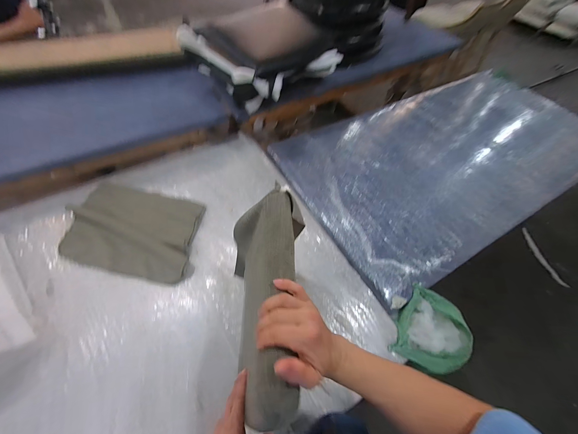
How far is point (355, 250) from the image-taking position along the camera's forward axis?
0.915 meters

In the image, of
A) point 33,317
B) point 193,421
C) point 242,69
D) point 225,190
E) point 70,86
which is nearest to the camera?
point 193,421

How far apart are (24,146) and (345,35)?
1.600 m

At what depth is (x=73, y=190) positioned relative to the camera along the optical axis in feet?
3.366

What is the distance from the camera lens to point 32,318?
0.713m

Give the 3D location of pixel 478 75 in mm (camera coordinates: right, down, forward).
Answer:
(1339, -996, 1743)

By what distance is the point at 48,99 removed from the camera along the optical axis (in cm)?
112.5

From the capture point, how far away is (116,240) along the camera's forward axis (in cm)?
86.1

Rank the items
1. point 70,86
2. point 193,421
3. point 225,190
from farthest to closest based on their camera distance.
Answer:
point 70,86 → point 225,190 → point 193,421

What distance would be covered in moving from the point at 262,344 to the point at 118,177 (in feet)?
3.564

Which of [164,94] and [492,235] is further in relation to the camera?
[164,94]

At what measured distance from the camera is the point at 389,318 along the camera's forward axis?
0.798m

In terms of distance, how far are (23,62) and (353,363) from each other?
1841 millimetres

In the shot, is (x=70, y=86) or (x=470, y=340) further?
(x=70, y=86)

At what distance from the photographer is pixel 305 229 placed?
3.133ft

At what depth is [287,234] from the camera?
1.532 feet

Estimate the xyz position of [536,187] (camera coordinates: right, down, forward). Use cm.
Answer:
(110.5, -13.0, 110.2)

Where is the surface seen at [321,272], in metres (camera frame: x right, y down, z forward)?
(0.113, 0.194, 0.869)

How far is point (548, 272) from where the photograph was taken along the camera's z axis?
5.163ft

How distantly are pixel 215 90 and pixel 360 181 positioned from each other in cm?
83.9

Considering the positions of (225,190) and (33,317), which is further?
(225,190)

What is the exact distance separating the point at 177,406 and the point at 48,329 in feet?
1.471

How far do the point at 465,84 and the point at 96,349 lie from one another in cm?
232.6
